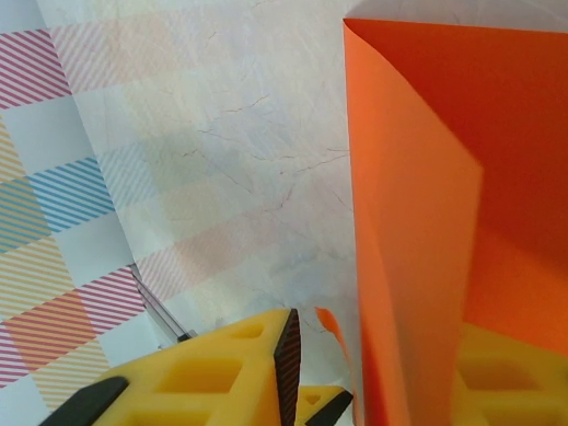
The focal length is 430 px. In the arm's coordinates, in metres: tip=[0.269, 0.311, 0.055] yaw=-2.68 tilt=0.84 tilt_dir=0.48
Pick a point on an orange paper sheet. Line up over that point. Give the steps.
Orange paper sheet: pixel (567, 254)
Where the gripper would land: (466, 244)
Error right in the picture ≈ 0.026 m
Error up in the picture ≈ 0.013 m (measured parallel to the ground, though from here the point appears below the landing spot)
Picture right, in the arm's axes = (cos(yaw), sin(yaw)) = (cos(-2.68), sin(-2.68)) = (-0.895, -0.445)
Picture up, in the arm's axes = (-sin(yaw), cos(yaw)) = (0.445, -0.895)
Move = error right × picture right + error up × picture up = 0.026 × (-0.895, -0.445) + 0.013 × (0.445, -0.895) = (-0.017, -0.023) m
Target = tip + move = (0.269, 0.311) + (-0.017, -0.023) = (0.252, 0.288) m
Length of the move = √((-0.017)² + (-0.023)²) = 0.029 m
Already lined up (within 0.02 m)? 0.029 ≥ 0.02, so no
